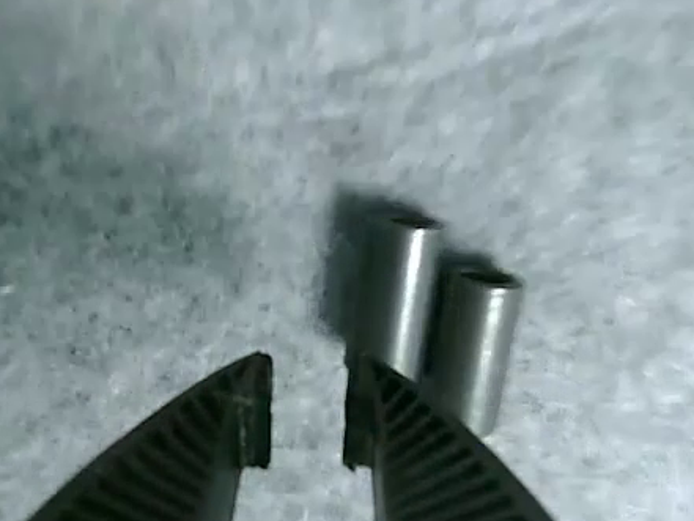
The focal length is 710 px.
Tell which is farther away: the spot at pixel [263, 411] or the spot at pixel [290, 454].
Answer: The spot at pixel [290, 454].
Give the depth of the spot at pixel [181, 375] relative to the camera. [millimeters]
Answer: 160 mm.
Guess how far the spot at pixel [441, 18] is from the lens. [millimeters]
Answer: 142 mm.
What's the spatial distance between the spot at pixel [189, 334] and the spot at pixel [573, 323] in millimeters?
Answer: 85 mm.
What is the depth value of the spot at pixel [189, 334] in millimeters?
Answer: 158 mm.
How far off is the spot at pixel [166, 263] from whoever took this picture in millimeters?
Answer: 153 mm.
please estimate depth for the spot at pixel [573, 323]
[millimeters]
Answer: 160 mm.
